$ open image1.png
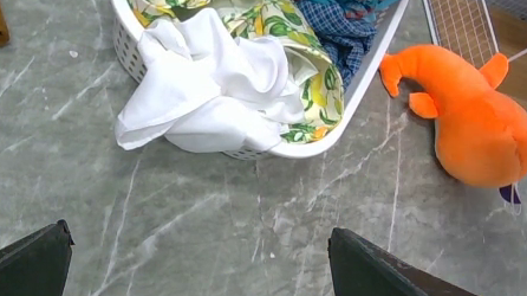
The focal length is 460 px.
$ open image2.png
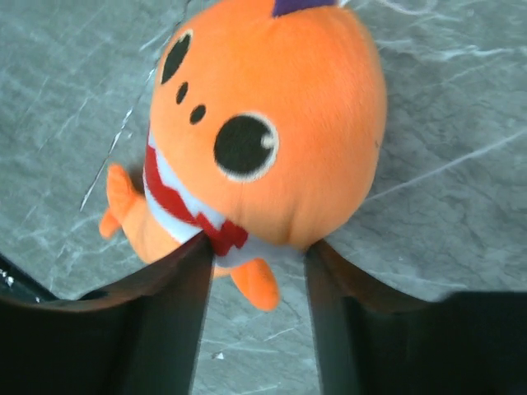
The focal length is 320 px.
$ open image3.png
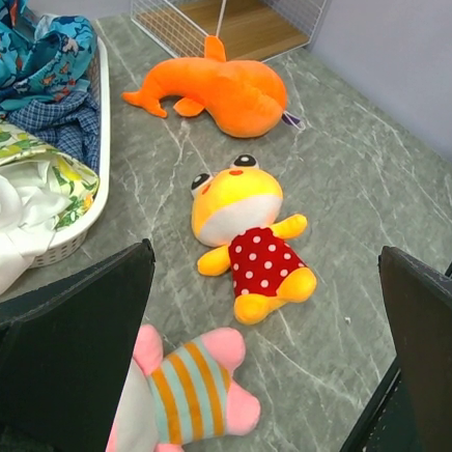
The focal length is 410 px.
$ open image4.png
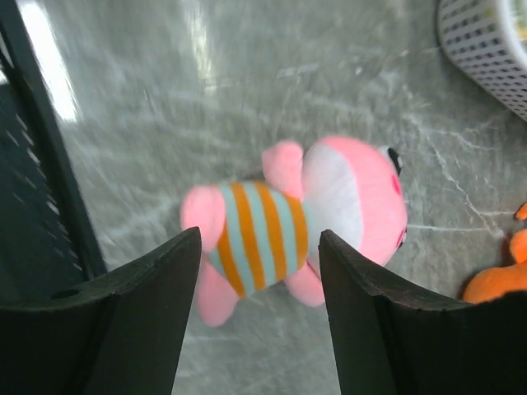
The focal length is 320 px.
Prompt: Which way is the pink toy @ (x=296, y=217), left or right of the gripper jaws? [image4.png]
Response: Right.

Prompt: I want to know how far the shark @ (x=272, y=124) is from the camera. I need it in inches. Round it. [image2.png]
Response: 4 inches from the camera.

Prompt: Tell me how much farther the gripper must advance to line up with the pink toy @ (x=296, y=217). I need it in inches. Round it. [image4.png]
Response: Looks like 2 inches.

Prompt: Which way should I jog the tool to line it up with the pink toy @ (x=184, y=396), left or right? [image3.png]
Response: I'd say left.

